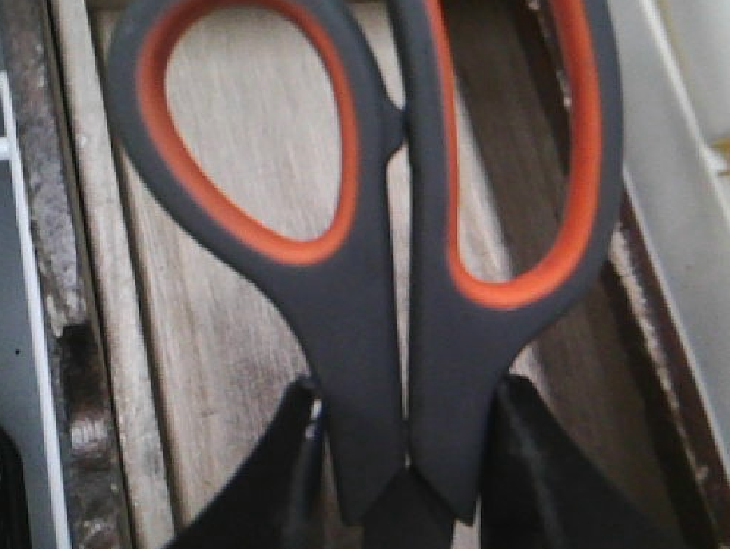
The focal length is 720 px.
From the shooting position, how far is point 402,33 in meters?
0.101

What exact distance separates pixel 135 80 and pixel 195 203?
0.019 meters

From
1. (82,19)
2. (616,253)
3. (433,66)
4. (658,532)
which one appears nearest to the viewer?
(658,532)

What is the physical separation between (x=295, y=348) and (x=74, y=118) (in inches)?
3.81

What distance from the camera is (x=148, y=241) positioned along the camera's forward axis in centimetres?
23.9

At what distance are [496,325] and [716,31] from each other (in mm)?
101

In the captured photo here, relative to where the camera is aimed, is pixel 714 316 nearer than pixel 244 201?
Yes

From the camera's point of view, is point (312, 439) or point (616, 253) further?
point (616, 253)

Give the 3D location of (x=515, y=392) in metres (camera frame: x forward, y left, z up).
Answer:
(0.107, -0.022, -0.017)

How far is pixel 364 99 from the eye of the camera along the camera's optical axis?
0.103m

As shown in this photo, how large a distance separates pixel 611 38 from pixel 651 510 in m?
0.128

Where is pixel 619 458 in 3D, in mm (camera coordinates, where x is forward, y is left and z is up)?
(257, -91, -65)

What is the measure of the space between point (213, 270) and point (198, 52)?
0.084m

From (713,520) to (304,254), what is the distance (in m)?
0.125

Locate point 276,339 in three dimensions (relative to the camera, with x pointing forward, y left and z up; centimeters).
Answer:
(23.9, 2.9, -2.1)

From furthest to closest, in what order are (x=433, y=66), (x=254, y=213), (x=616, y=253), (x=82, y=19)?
(x=254, y=213)
(x=82, y=19)
(x=616, y=253)
(x=433, y=66)

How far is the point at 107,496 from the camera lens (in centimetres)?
16.3

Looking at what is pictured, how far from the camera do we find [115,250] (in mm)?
198

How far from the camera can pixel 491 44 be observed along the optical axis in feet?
0.989

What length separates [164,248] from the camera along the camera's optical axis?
0.785 feet

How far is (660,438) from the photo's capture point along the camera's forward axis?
0.178 metres

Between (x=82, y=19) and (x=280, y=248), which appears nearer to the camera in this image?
(x=280, y=248)

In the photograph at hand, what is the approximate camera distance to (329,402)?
0.109 metres
